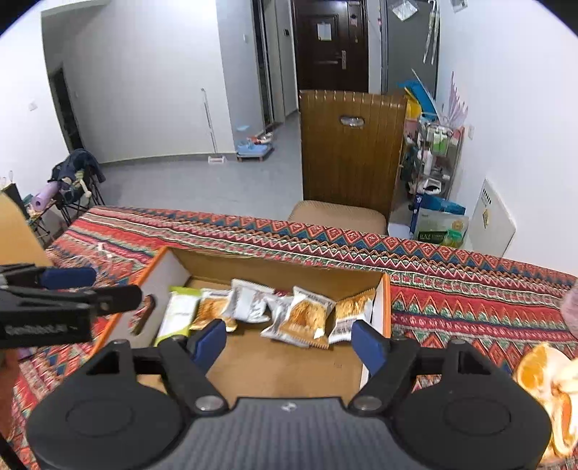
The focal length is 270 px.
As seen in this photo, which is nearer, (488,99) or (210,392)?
(210,392)

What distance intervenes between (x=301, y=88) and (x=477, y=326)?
181.37 inches

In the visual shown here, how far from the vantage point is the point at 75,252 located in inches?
20.43

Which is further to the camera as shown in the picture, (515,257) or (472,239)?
(472,239)

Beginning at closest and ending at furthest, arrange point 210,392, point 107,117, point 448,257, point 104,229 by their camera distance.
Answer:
1. point 210,392
2. point 448,257
3. point 104,229
4. point 107,117

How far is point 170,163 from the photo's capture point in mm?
2845

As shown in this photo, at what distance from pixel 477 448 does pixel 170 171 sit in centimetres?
312.5

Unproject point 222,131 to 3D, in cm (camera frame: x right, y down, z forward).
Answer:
(-70.3, -133.9, 248.0)

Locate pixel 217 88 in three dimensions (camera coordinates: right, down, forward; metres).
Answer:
(-0.710, -1.676, 2.144)

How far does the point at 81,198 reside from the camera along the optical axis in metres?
1.737

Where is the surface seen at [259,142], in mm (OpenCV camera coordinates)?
(-334, -1281, 2691)

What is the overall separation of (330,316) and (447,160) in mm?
1698

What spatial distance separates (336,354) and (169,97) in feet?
9.970

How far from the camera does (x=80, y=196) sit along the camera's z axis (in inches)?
66.80

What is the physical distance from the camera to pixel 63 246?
545mm

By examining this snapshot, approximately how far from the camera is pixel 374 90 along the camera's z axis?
351.6 cm

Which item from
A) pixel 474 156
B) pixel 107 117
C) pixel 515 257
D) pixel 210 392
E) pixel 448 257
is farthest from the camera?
pixel 107 117

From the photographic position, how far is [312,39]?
3166 mm

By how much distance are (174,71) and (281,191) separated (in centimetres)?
178.3

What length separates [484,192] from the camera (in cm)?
100.4

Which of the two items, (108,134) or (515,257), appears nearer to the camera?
(515,257)

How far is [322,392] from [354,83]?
4.536 metres

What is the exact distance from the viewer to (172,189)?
2331 mm
